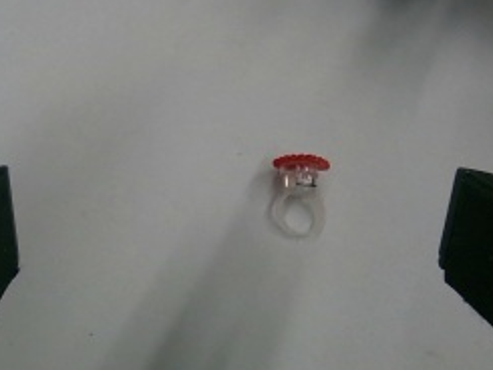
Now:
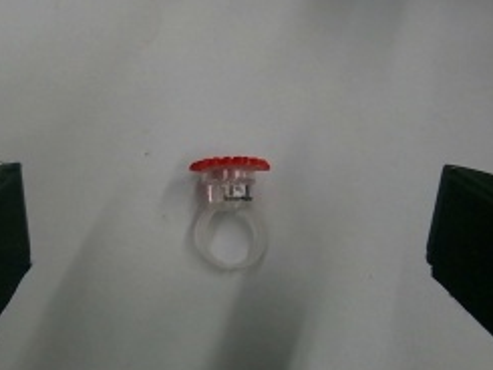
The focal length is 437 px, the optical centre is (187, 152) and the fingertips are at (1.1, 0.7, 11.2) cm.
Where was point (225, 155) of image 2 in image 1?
[299, 152]
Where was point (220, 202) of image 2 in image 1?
[293, 186]
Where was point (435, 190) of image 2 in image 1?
[449, 193]
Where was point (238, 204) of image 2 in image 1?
[306, 189]
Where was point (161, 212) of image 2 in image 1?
[248, 194]
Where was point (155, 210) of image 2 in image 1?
[244, 192]
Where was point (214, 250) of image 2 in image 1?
[287, 221]
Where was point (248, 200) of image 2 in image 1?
[313, 186]
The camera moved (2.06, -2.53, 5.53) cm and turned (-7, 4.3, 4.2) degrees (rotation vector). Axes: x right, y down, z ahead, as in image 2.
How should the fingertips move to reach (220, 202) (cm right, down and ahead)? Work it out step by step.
In image 1: (293, 186)
Lens distortion: small
Corrected for the turn = (293, 186) rotated by (7, -4.3, -4.2) degrees = (259, 126)
Parallax in y = 126 − 202 = -76 px
Pixels from centre = 126 − 152 = -26 px
Depth = (focal length × move down − pixels from centre × move ahead) ÷ parallax = (437 × (-2.53) − (-26) × 5.53) ÷ (-76) = (-1105.61 − (-143.78)) ÷ (-76) = -961.83 ÷ (-76) = 12.7 cm
Right of the camera = (x − centre x) × depth ÷ focal length = (220 − 187) × 12.7 ÷ 437 = 1.0 cm
Down from the camera = (y − centre y) × depth ÷ focal length = (202 − 152) × 12.7 ÷ 437 = 1.5 cm
From the fingertips = (right, down, depth) − fingertips = (1.0, 1.5, 12.7) − (1.1, 0.7, 11.2) = (-0.1, 0.8, 1.5) cm
Would the fingertips close on that exact spot? maybe
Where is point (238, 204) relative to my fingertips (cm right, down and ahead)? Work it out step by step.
In image 1: (306, 189)
Lens distortion: small
Corrected for the turn = (306, 189) rotated by (7, -4.3, -4.2) degrees = (272, 128)
Parallax in y = 128 − 204 = -76 px
Pixels from centre = 128 − 152 = -24 px
Depth = (focal length × move down − pixels from centre × move ahead) ÷ parallax = (437 × (-2.53) − (-24) × 5.53) ÷ (-76) = (-1105.61 − (-132.72)) ÷ (-76) = -972.89 ÷ (-76) = 12.8 cm
Right of the camera = (x − centre x) × depth ÷ focal length = (238 − 187) × 12.8 ÷ 437 = 1.5 cm
Down from the camera = (y − centre y) × depth ÷ focal length = (204 − 152) × 12.8 ÷ 437 = 1.5 cm
From the fingertips = (right, down, depth) − fingertips = (1.5, 1.5, 12.8) − (1.1, 0.7, 11.2) = (0.4, 0.8, 1.6) cm
Would the fingertips close on that exact spot? maybe
